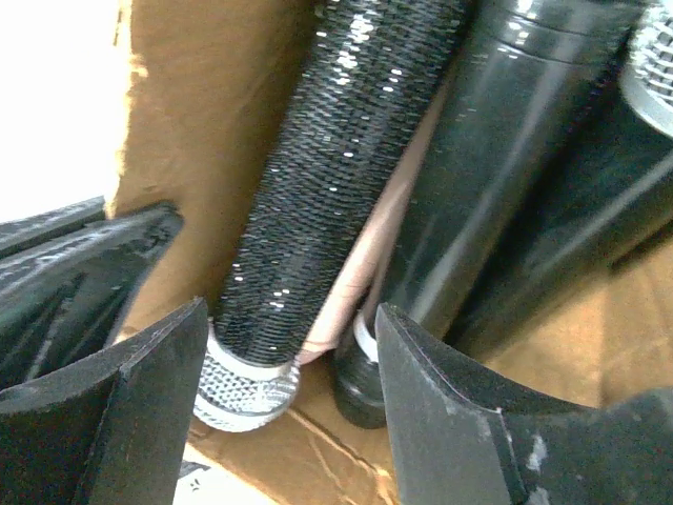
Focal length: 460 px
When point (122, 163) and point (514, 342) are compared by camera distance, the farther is point (514, 342).
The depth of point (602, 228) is 12.3 cm.
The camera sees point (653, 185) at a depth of 10.9 cm.
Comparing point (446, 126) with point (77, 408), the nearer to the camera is point (77, 408).
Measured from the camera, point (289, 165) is 13.6 cm away.
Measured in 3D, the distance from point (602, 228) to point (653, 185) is 1.7 cm.
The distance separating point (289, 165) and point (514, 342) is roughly 10.7 cm.
